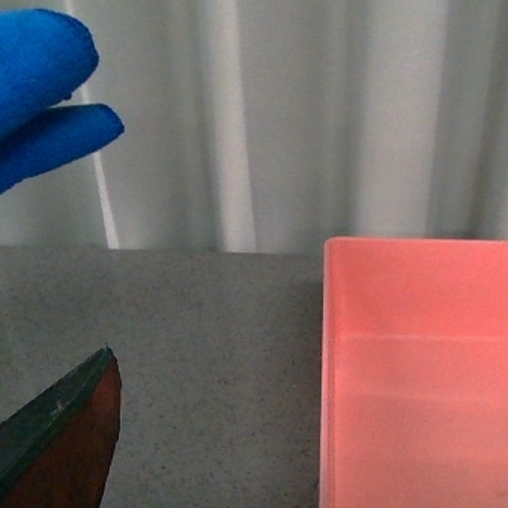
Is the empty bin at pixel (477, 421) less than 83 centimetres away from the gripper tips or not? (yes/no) yes
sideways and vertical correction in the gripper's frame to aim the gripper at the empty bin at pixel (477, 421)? 12.4 centimetres to the right and 29.9 centimetres down
